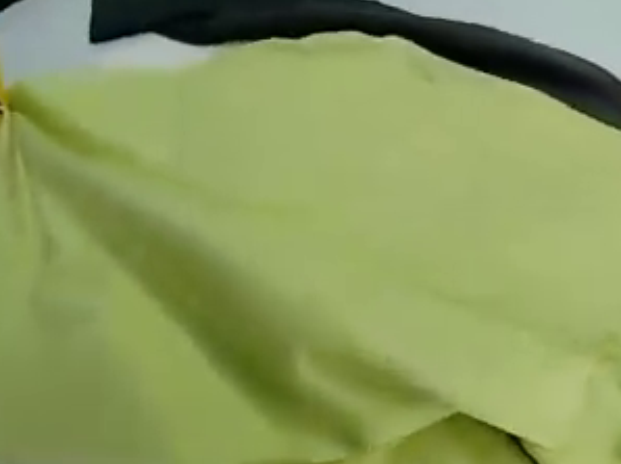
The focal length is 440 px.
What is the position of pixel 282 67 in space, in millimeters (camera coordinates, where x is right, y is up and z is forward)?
(-15, 88, 223)

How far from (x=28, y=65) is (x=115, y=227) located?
18.6cm

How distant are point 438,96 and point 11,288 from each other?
217mm

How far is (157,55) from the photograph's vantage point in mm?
240

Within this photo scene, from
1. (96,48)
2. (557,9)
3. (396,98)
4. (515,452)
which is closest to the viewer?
(515,452)

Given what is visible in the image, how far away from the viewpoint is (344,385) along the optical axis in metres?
0.124

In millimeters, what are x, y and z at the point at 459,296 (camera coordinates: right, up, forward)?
(52, -22, 147)

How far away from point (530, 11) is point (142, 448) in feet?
1.378

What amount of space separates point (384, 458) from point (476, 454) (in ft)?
0.095

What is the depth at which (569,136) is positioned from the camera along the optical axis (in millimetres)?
211

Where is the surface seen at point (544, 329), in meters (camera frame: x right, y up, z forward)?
(0.085, -0.033, 0.140)

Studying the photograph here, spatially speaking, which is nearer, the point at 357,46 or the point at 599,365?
the point at 599,365

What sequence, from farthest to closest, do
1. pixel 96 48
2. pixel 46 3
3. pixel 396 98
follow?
pixel 46 3 > pixel 96 48 > pixel 396 98

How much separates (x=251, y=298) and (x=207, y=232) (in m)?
0.036

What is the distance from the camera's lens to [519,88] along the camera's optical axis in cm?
23.3

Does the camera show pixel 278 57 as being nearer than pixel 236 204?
No

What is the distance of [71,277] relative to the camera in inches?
5.79

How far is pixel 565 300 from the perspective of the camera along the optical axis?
148mm

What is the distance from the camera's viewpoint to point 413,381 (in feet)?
0.401

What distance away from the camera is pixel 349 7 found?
0.262m

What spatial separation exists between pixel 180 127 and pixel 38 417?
13.7 centimetres

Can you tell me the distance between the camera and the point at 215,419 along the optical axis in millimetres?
120

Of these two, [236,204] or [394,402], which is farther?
[236,204]
